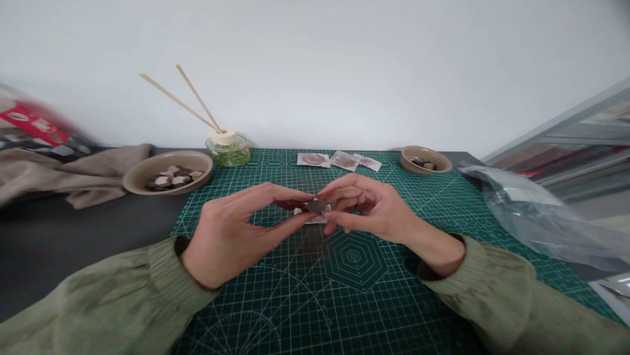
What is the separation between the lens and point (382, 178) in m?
0.341

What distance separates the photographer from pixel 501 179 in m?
0.334

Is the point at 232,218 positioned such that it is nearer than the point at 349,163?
Yes

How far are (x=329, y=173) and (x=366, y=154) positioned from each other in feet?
0.482

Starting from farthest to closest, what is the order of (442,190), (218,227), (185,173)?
1. (442,190)
2. (185,173)
3. (218,227)

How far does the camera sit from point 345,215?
0.166 meters

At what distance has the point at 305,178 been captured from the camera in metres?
0.311

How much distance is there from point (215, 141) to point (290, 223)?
238mm

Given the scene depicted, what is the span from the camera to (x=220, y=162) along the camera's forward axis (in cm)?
30.2

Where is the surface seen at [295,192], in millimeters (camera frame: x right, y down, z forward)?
(-17, 19, 154)

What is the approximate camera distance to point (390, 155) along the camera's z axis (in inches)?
16.18

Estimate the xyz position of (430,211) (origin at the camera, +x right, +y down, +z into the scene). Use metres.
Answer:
(0.222, 0.084, 0.288)

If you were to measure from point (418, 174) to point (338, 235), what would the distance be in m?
0.279

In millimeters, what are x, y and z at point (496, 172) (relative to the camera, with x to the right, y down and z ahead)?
(437, -19, 364)

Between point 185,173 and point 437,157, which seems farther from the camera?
point 437,157

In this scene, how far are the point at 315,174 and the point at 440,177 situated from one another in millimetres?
307

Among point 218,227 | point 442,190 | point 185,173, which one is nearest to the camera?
point 218,227

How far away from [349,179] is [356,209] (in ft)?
0.247

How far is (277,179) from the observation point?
30.1 centimetres

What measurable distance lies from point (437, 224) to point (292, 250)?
256 mm

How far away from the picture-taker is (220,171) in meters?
0.296

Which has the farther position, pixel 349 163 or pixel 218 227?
pixel 349 163

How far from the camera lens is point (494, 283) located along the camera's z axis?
148 mm
